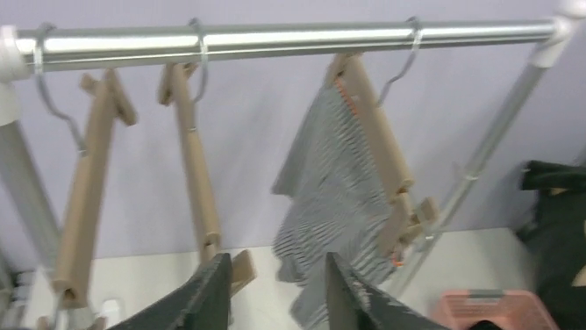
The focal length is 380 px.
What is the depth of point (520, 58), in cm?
62.9
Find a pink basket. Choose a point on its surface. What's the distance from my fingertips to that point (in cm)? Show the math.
Where the fingertips would meet: pixel (278, 259), depth ≈ 14.9 cm
Pink basket: pixel (510, 307), depth ≈ 75.9 cm
Forward = object depth - fingertip depth = 75.9 - 14.9 = 61.0 cm
Right of the fingertips ≈ 46.2 cm
Down from the fingertips ≈ 17.4 cm
Total distance = √(forward² + right² + down²) = √(61.0² + 46.2² + 17.4²) = 78.5 cm
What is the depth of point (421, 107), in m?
0.656
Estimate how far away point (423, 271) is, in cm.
84.5
